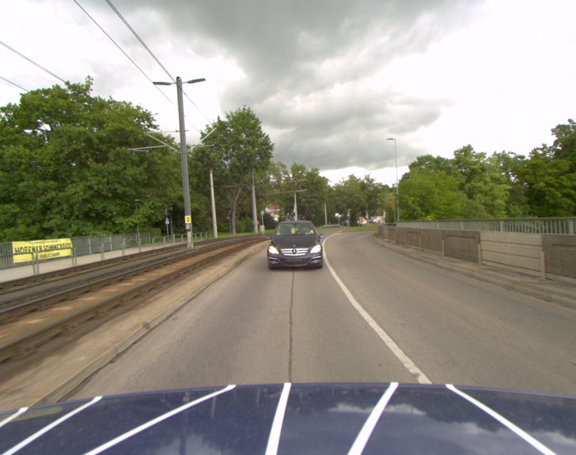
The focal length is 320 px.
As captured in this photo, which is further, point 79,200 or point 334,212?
point 334,212

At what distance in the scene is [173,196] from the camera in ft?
105

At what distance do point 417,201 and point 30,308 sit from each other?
31262 millimetres

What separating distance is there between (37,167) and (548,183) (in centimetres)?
6462

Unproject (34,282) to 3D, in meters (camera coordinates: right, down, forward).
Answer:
(-7.88, 1.72, 9.83)

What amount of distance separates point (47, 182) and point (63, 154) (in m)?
2.83

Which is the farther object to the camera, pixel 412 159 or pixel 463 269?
pixel 412 159

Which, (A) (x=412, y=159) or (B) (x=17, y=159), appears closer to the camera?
(B) (x=17, y=159)

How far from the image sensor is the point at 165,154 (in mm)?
30515

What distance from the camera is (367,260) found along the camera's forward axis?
36.8 ft

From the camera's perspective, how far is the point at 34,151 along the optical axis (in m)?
24.9

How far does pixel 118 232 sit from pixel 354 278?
920 inches

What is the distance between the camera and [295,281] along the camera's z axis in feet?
28.8

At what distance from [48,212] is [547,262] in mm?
29035

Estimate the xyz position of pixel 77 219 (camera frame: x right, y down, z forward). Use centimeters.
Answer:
(-1602, -63, 2406)

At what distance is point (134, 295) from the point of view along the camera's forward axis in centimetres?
715

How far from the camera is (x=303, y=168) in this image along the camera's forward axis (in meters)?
61.0

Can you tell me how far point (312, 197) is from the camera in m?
60.8

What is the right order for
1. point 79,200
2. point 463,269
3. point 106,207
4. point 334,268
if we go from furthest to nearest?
point 106,207 → point 79,200 → point 334,268 → point 463,269

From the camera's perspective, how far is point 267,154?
43414 millimetres

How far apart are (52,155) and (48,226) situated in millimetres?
5370

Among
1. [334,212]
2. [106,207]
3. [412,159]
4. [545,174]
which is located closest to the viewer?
[106,207]

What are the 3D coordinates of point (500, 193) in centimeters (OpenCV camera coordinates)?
(2752, -441, 4082)
